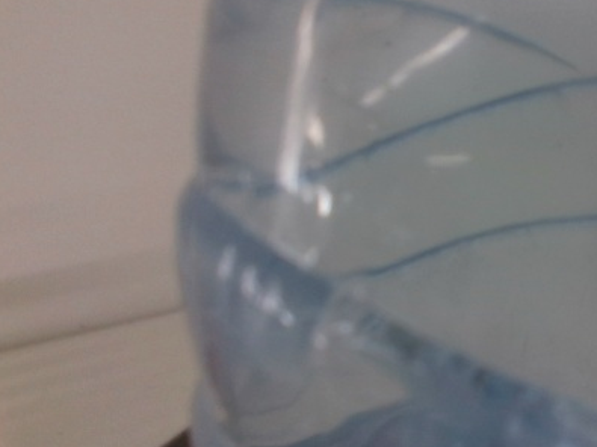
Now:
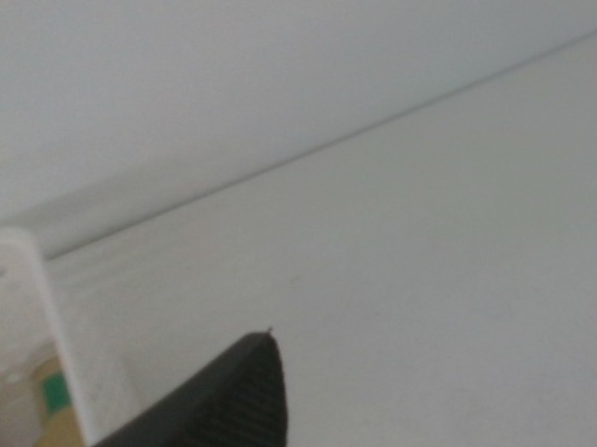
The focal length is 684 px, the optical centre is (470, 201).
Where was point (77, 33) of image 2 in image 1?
[89, 46]
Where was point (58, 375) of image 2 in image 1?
out of view
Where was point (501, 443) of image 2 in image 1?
out of view
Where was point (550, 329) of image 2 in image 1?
out of view
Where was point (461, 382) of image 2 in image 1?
out of view
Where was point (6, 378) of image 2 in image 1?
out of view
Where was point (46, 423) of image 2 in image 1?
out of view
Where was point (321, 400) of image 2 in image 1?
out of view
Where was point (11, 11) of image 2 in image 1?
out of view
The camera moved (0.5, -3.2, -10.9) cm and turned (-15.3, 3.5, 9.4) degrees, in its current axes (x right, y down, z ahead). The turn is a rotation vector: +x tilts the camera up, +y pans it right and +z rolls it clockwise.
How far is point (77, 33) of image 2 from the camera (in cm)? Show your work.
In image 1: (89, 46)
Lens distortion: small
Without the rotation = (89, 46) rotated by (15.3, -3.5, -9.4) degrees = (-46, -93)
Shift in y = -93 - 33 = -126 px
Pixels from centre = -93 - 201 = -294 px
Depth = (focal length * move down - pixels from centre * move ahead) / shift = (684 * (-3.2) - (-294) * (-10.9)) / (-126) = (-2188.8 - 3204.6) / (-126) = -5393.4 / (-126) = 42.8 cm
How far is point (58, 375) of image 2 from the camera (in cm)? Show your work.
In image 1: out of view, so can't triangulate
Depth by eye ~ 46.4 cm
